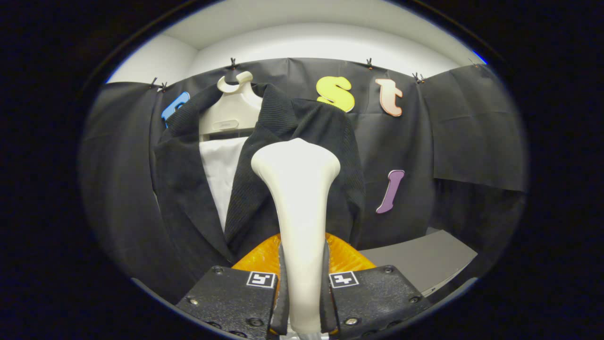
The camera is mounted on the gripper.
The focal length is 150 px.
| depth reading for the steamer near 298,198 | 0.12 m |
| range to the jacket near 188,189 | 0.18 m |
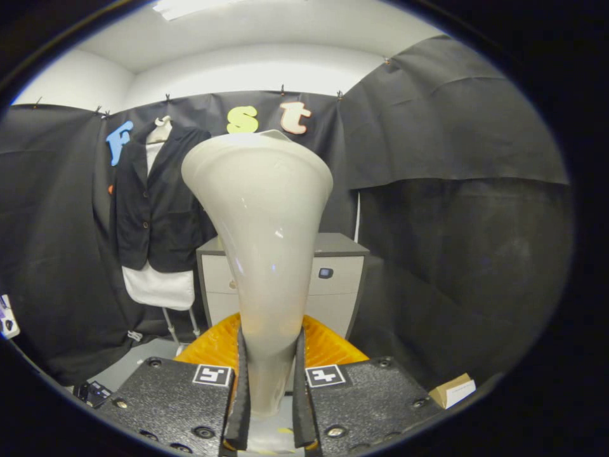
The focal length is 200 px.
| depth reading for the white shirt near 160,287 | 0.55 m |
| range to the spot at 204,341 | 0.09 m |
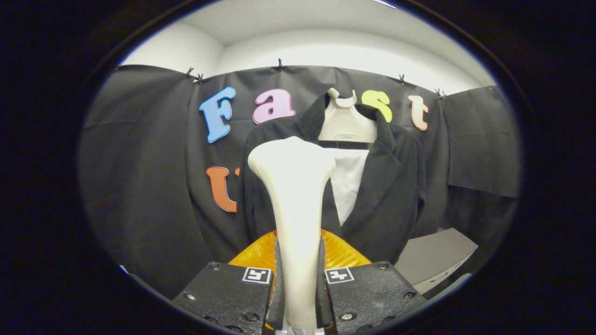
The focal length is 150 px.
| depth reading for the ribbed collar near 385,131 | 0.27 m |
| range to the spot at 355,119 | 0.29 m |
